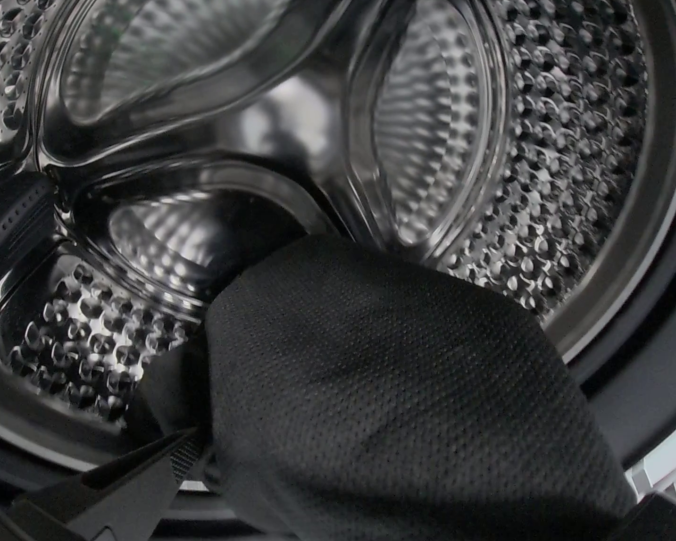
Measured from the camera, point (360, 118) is 8.0 in away.
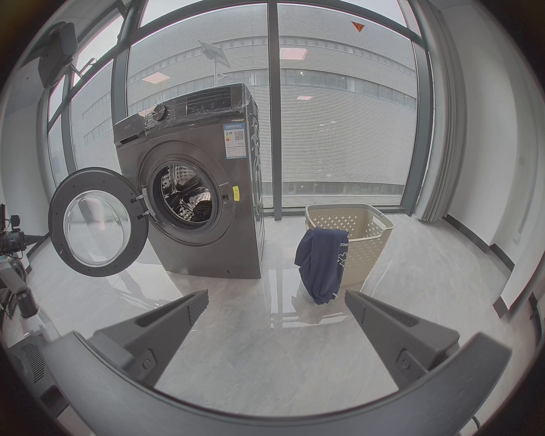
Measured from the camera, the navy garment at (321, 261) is 20.1 in away.
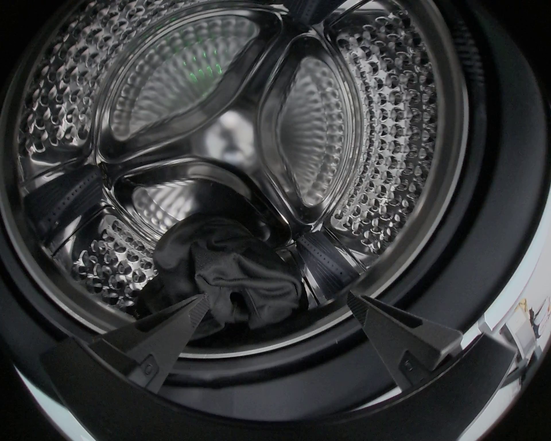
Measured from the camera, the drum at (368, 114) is 8.8 in away.
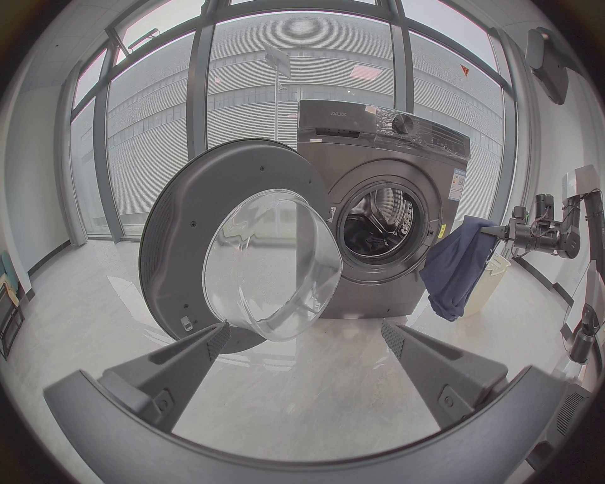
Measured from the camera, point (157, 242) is 6.3 in away.
